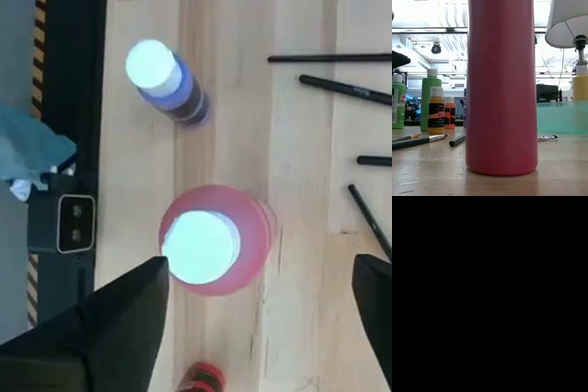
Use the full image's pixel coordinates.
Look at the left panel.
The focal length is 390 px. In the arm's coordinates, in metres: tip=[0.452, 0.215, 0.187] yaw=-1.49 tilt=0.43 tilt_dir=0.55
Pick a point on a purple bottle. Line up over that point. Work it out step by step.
Purple bottle: pixel (166, 78)
Going straight down, the gripper lands at: (299, 242)
Offset right in the picture: about -0.067 m
Offset up in the picture: about 0.095 m
Picture right, in the arm's axes = (cos(yaw), sin(yaw)) = (cos(-1.49), sin(-1.49)) = (0.081, -0.997)
Picture up, in the arm's axes = (-sin(yaw), cos(yaw)) = (0.997, 0.081)
Move = offset right * picture right + offset up * picture up = -0.067 * (0.081, -0.997) + 0.095 * (0.997, 0.081) = (0.089, 0.074) m
Goal = tip + move = (0.452, 0.215) + (0.089, 0.074) = (0.541, 0.289) m
Length of the move = sqrt(0.089^2 + 0.074^2) = 0.116 m
Already lined up (within 0.02 m)? 0.116 >= 0.02, so no
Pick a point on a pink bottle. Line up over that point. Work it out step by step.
Pink bottle: pixel (210, 241)
Going straight down, the gripper lands at: (299, 242)
Offset right in the picture: about -0.024 m
Offset up in the picture: about 0.009 m
Picture right, in the arm's axes = (cos(yaw), sin(yaw)) = (cos(-1.49), sin(-1.49)) = (0.081, -0.997)
Picture up, in the arm's axes = (-sin(yaw), cos(yaw)) = (0.997, 0.081)
Move = offset right * picture right + offset up * picture up = -0.024 * (0.081, -0.997) + 0.009 * (0.997, 0.081) = (0.007, 0.025) m
Goal = tip + move = (0.452, 0.215) + (0.007, 0.025) = (0.459, 0.240) m
Length of the move = sqrt(0.007^2 + 0.025^2) = 0.026 m
Already lined up (within 0.02 m)? 0.026 >= 0.02, so no
